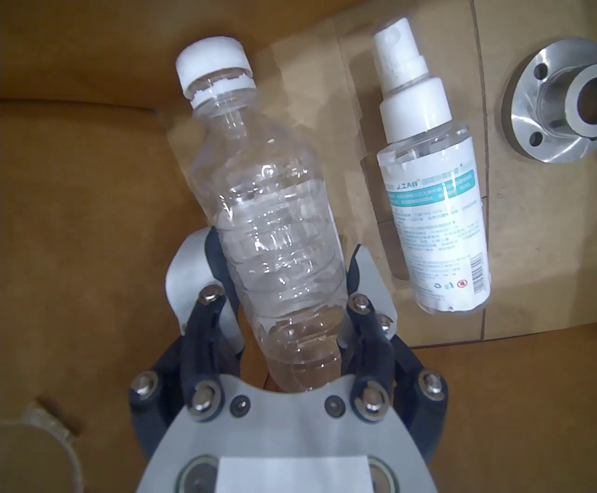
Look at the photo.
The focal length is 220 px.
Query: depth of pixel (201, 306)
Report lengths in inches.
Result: 3.4 in
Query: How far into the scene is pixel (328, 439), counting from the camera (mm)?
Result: 55 mm
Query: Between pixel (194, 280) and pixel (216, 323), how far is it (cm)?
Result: 2.4 cm
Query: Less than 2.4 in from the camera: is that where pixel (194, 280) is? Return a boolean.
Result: False
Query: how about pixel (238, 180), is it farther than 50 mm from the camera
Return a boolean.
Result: True
